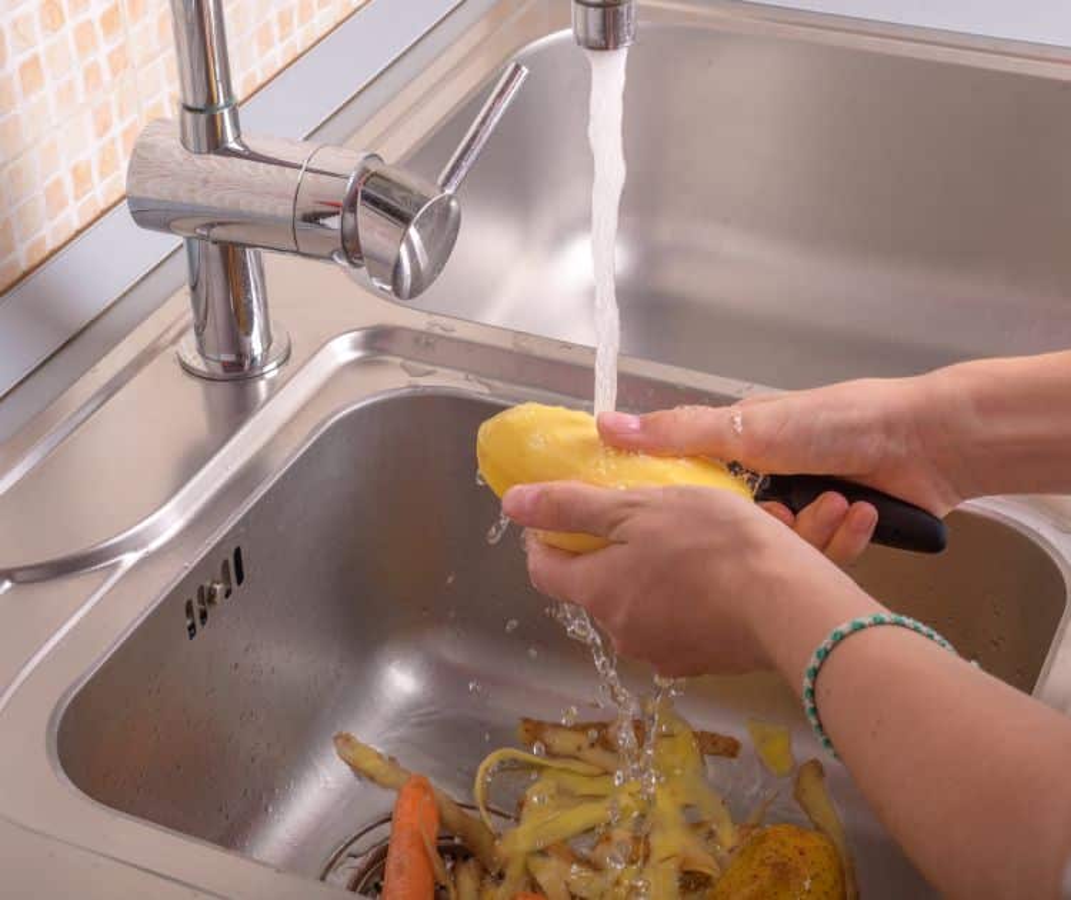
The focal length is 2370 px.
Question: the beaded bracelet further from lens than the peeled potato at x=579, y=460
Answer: Nope

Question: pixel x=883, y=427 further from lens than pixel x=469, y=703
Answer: Nope

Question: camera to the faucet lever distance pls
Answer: 95.2 centimeters

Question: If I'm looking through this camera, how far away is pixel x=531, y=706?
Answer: 108.3 centimeters

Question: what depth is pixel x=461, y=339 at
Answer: 106.3 centimeters

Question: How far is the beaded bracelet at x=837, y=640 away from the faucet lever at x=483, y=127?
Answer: 27.7 centimeters

